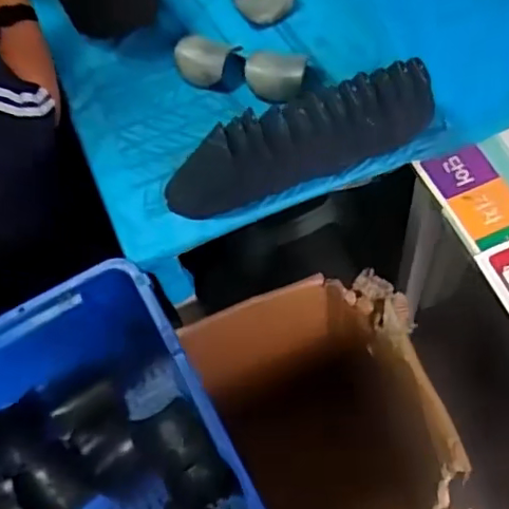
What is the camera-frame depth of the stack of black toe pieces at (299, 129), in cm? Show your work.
Opposite edges: (165, 188), (432, 91)
Actual size parallel to the image plane: about 38.4 cm
Apparent size = sqrt((432 - 165)^2 + (188 - 91)^2) = 284 px
Focal length: about 620 px
Distance = focal length * actual size / apparent size = 620 * 38.4 / 284 = 83.8 cm
